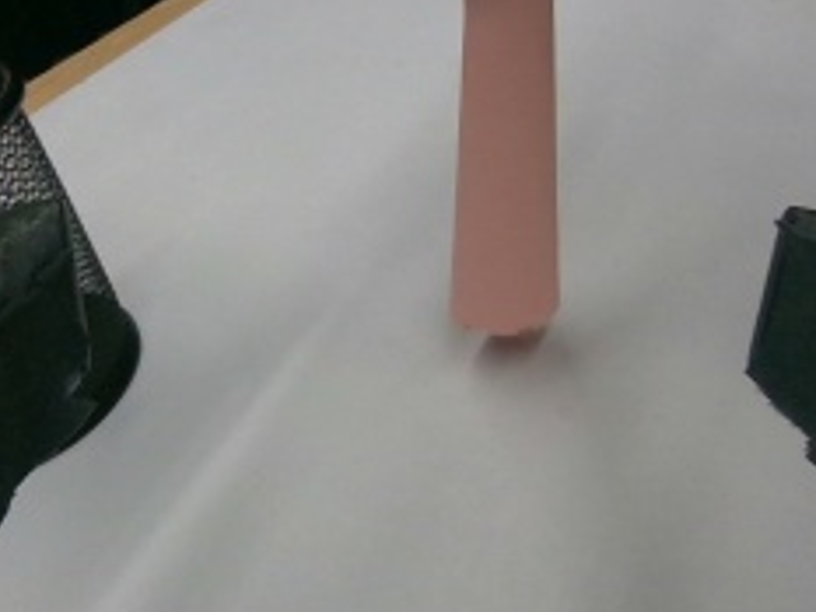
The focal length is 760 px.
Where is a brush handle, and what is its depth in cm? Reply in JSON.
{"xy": [506, 243], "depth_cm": 18.6}
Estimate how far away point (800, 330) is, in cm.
8.9
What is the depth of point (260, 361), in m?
0.248
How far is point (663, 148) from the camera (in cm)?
29.9
